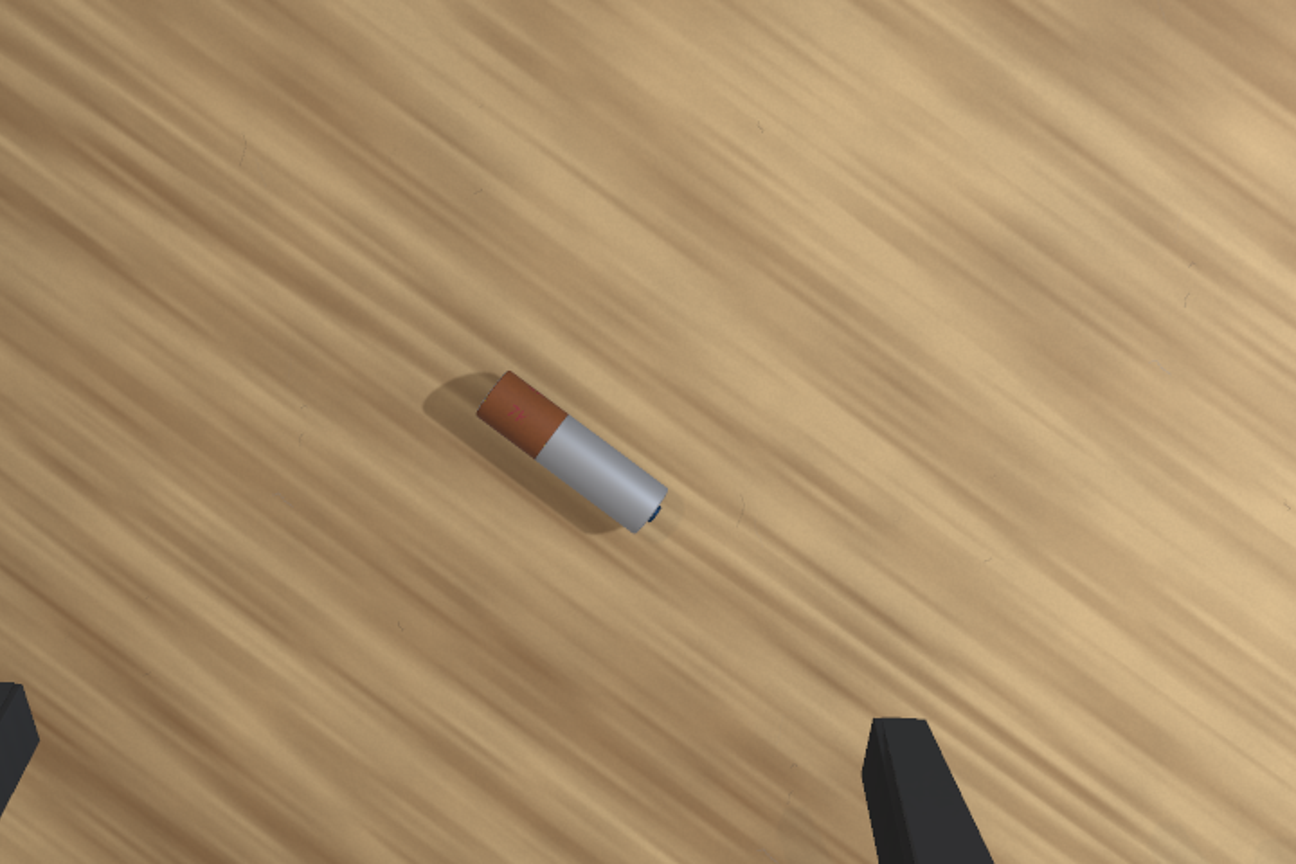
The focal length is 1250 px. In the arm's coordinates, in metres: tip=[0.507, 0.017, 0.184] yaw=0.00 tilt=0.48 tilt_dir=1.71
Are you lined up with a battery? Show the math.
Battery: pixel (573, 452)
Where the gripper would land: (596, 465)
Gap right in the image ≈ -0.005 m
Gap up in the image ≈ 0.003 m
Image right, in the arm's axes = (cos(yaw), sin(yaw)) = (cos(0.00), sin(0.00)) = (1.000, 0.000)
Image up, in the arm's axes = (-sin(yaw), cos(yaw)) = (0.000, 1.000)
Move = gap right × image right + gap up × image up = -0.005 × (1.000, 0.000) + 0.003 × (0.000, 1.000) = (-0.005, 0.003) m
New position = tip + move = (0.507, 0.017) + (-0.005, 0.003) = (0.502, 0.020) m
Length of the move = √((-0.005)² + 0.003²) = 0.006 m
Lined up (within 0.02 m)? 0.006 < 0.02, so yes
